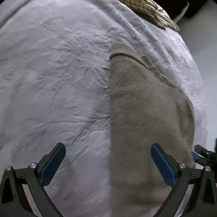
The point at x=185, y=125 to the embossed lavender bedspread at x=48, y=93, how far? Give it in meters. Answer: The estimated distance from the embossed lavender bedspread at x=48, y=93 to the point at x=185, y=125 is 0.28 meters.
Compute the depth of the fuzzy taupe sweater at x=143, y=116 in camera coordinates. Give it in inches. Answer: The range from the camera to the fuzzy taupe sweater at x=143, y=116 is 6 inches.
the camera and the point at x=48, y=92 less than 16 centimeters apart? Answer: yep
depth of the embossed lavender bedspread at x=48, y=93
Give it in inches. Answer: The embossed lavender bedspread at x=48, y=93 has a depth from the camera of 5 inches.
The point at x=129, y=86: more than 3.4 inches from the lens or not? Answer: yep
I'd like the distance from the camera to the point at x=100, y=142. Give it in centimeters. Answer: Relative to the camera, the point at x=100, y=142 sits at a depth of 14 centimeters.
